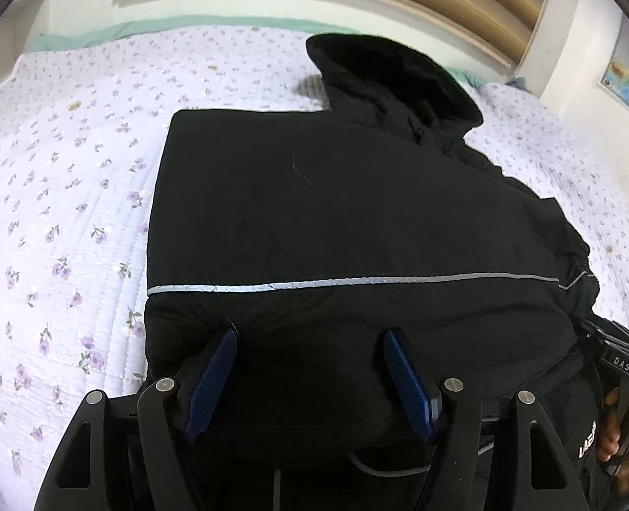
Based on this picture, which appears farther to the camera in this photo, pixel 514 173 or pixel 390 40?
pixel 514 173

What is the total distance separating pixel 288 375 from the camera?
99mm

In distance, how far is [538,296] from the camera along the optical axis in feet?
0.520

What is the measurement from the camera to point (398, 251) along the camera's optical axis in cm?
13.9

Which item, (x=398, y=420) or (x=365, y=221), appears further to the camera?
(x=365, y=221)

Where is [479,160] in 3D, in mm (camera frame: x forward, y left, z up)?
(285, -217, 127)

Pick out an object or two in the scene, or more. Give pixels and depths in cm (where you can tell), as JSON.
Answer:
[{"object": "large black hooded jacket", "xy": [318, 208], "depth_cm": 13.9}, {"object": "white quilt", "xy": [60, 225]}]

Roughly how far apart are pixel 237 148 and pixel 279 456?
16.7 cm

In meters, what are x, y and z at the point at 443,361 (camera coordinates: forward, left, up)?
(0.118, -0.067, -0.055)

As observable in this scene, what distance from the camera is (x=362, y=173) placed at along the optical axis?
0.159 metres

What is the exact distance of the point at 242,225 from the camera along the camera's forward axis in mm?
126

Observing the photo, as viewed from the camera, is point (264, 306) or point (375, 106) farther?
point (375, 106)

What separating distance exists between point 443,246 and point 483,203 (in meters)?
0.077

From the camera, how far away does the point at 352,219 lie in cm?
14.1

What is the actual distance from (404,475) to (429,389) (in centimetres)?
6.1

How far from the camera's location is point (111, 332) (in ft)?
0.344

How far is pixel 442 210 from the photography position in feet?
0.533

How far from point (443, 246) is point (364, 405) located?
105mm
